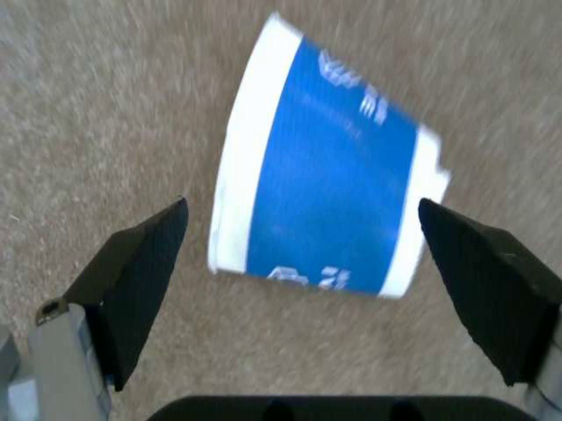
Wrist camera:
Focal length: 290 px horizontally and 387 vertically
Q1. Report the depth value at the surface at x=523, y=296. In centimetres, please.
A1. 7.7 centimeters

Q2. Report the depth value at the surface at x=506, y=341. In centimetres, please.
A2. 8.3 centimeters

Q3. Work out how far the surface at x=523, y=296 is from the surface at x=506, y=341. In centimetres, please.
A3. 1.2 centimeters

